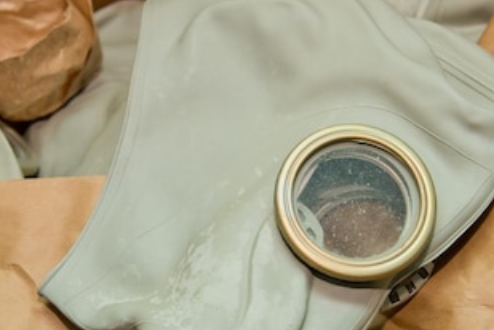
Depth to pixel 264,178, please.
Approx. 20.8 in

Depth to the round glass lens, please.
Approx. 20.7 in

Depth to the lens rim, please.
Approx. 19.9 in

